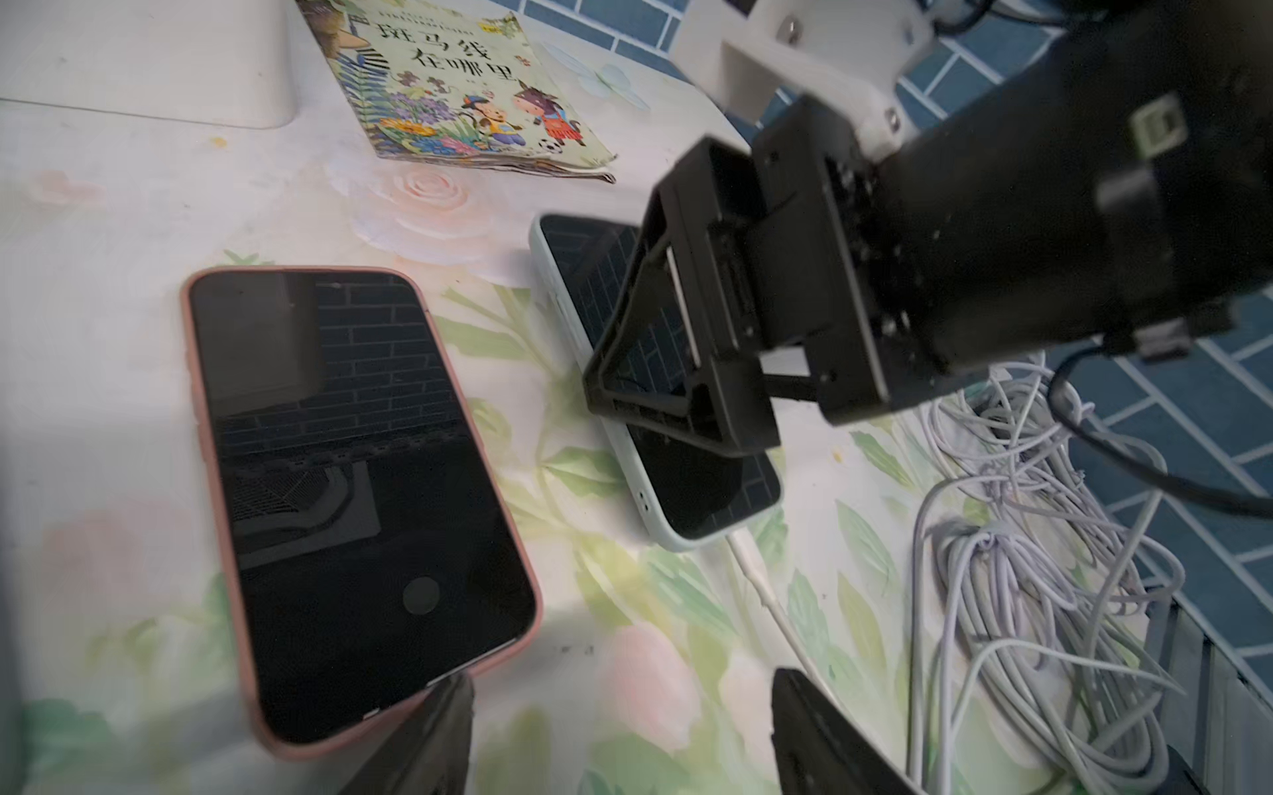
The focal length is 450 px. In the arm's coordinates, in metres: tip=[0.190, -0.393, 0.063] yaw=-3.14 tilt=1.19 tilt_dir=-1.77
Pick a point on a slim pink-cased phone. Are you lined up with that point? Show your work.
Slim pink-cased phone: pixel (285, 749)
Where the gripper would land if it went straight down: (542, 712)
Offset right in the picture ≈ -0.062 m
Offset up in the picture ≈ -0.011 m
Picture right, in the arm's axes = (cos(yaw), sin(yaw)) = (cos(-3.14), sin(-3.14)) = (-1.000, -0.002)
Picture up, in the arm's axes = (-sin(yaw), cos(yaw)) = (0.002, -1.000)
Move = offset right · picture right + offset up · picture up = -0.062 · (-1.000, -0.002) + (-0.011) · (0.002, -1.000) = (0.062, 0.011) m
Goal = tip + move = (0.190, -0.393) + (0.062, 0.011) = (0.252, -0.382) m
Distance to move = √(0.062² + 0.011²) = 0.063 m
Lined up (within 0.02 m)? 0.063 ≥ 0.02, so no
